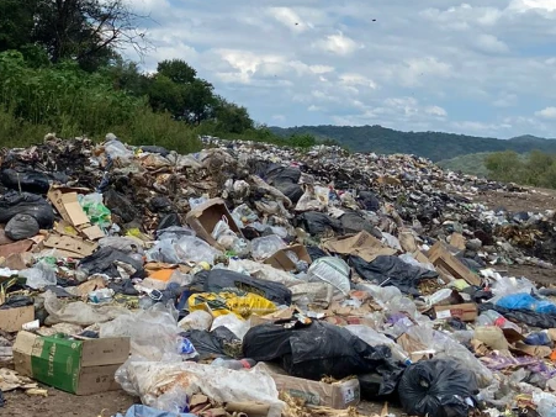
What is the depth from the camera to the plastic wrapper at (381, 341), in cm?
504.3
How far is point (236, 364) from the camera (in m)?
4.58
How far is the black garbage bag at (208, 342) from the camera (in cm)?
498.0
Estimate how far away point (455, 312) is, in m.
6.41
